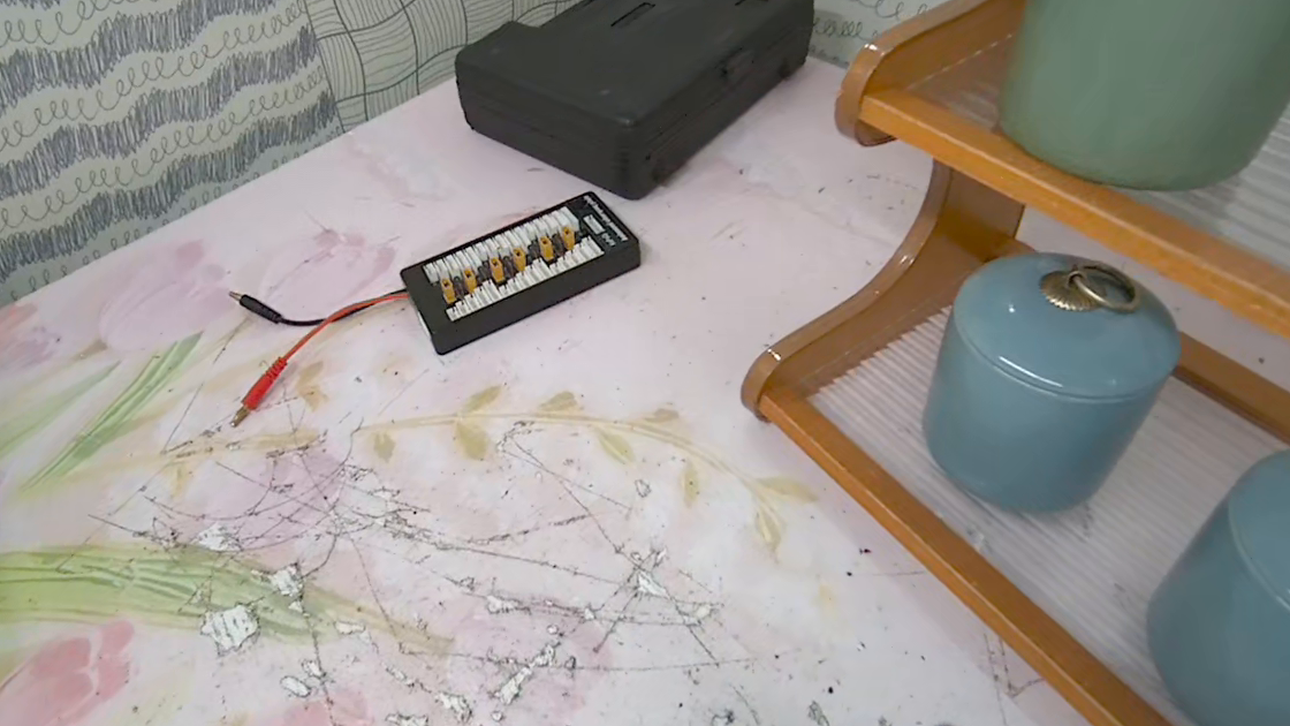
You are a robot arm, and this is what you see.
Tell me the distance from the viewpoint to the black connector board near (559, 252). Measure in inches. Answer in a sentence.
The black connector board near (559, 252) sits 19.3 inches from the camera.
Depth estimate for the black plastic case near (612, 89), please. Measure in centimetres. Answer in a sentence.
The distance between the lens and the black plastic case near (612, 89) is 52.5 centimetres.
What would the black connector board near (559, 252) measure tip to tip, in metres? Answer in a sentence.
A ruler laid along the black connector board near (559, 252) would read about 0.139 metres.
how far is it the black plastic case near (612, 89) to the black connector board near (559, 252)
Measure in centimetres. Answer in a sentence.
The direct distance between the black plastic case near (612, 89) and the black connector board near (559, 252) works out to 11.9 centimetres.
